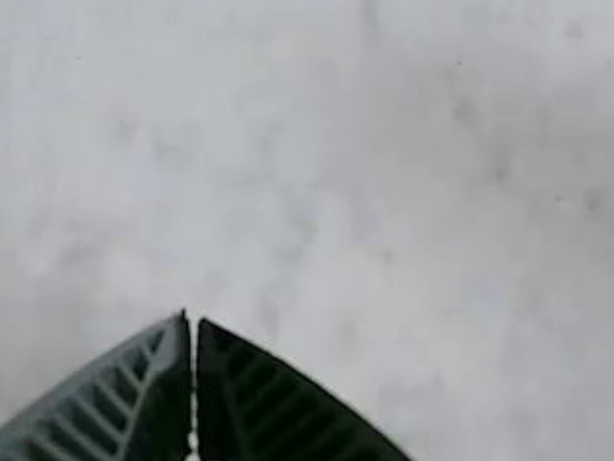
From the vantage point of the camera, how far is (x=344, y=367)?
161 mm

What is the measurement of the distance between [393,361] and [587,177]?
1.92 inches

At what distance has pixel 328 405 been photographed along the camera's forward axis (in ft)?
0.361

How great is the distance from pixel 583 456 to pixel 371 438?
0.061 meters

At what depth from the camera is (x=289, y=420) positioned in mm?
108

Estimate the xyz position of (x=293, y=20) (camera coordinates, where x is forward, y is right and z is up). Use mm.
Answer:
(188, -3, 45)

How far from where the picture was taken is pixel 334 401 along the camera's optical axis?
0.111 meters

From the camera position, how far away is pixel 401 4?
18.5 cm

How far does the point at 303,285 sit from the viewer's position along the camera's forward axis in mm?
167

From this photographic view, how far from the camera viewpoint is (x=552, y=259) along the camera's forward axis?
0.162m

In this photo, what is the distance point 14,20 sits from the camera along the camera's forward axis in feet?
0.656

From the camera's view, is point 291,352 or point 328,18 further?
point 328,18

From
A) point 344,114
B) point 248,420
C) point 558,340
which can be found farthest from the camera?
point 344,114

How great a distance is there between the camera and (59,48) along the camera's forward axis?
0.195 m

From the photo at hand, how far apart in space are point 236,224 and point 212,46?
0.137 feet

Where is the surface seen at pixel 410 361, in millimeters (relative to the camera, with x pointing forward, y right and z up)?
(160, 18, -23)

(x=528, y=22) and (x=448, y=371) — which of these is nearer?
(x=448, y=371)

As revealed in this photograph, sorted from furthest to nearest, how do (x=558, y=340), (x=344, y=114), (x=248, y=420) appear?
(x=344, y=114)
(x=558, y=340)
(x=248, y=420)

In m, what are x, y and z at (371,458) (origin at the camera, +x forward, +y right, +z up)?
(0.102, 0.007, -0.025)

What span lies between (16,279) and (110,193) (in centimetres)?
2.6

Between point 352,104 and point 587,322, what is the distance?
5.9cm

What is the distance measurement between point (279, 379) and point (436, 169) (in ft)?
0.230

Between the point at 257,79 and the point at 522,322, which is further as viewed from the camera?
the point at 257,79
